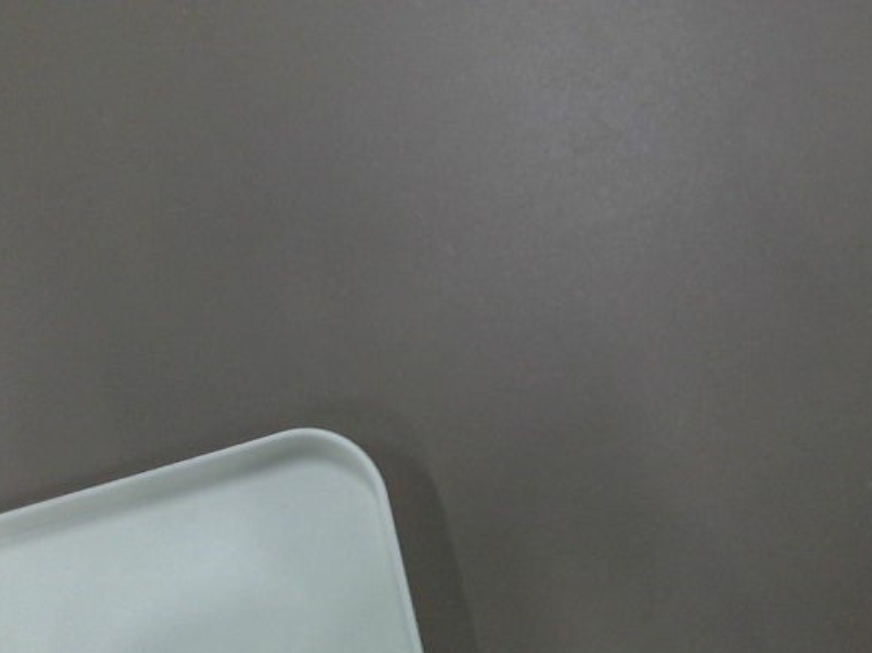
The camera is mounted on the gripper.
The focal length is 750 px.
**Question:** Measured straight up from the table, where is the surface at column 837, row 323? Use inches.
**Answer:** 0.0 in

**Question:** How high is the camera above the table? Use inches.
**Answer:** 11.8 in

